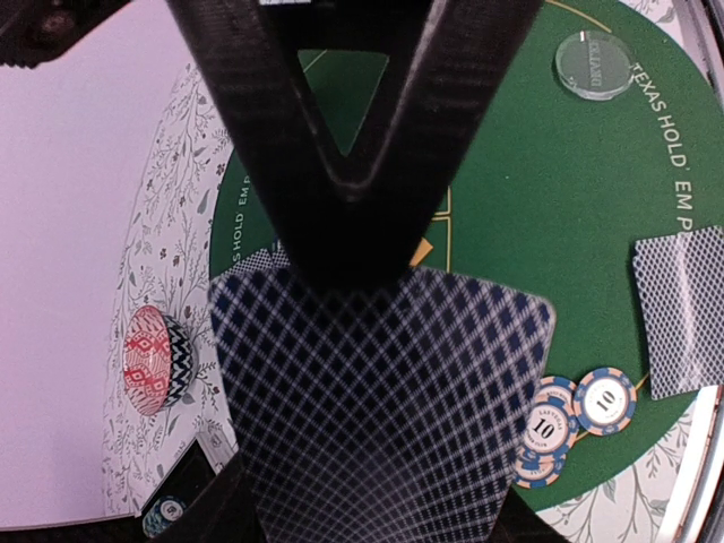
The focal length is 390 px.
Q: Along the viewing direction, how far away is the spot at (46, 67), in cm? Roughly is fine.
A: 39 cm
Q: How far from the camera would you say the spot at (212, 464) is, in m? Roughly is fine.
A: 0.31 m
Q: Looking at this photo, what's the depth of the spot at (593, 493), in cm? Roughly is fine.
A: 18 cm
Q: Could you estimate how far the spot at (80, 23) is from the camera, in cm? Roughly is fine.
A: 8 cm
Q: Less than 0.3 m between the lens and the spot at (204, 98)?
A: nope
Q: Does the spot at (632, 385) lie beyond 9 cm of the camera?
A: yep
